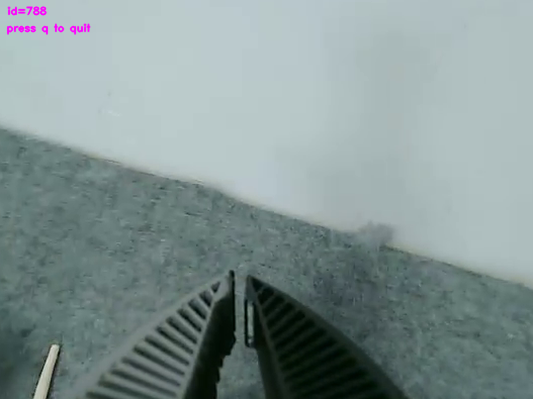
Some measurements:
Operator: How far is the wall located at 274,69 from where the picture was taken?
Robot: 26.4 centimetres
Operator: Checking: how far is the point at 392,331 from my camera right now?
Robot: 26.8 centimetres
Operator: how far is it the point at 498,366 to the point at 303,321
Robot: 22.1 centimetres
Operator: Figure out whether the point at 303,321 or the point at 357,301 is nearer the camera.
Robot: the point at 303,321
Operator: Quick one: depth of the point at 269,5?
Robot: 24.0 centimetres
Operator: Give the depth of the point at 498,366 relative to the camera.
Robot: 26.8 centimetres
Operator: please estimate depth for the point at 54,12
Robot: 27.9 centimetres
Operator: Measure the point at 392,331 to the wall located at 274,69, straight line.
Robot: 16.8 centimetres
